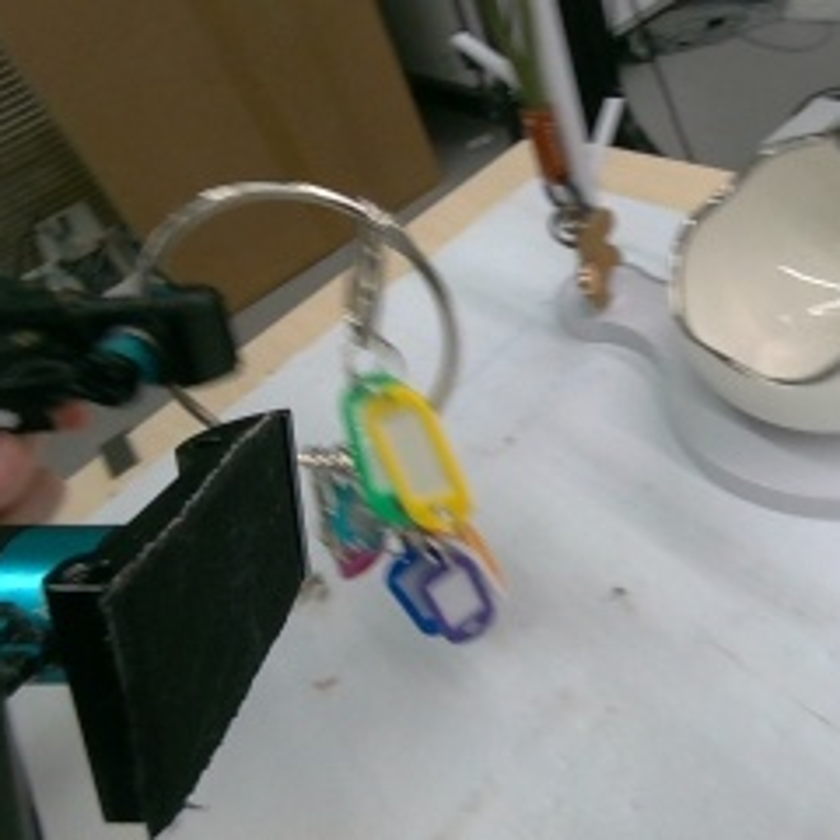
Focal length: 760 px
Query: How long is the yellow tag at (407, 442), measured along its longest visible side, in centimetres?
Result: close to 5.0 cm
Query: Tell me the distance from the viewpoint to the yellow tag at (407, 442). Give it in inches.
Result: That's 9.5 in.
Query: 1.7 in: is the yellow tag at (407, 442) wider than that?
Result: No.
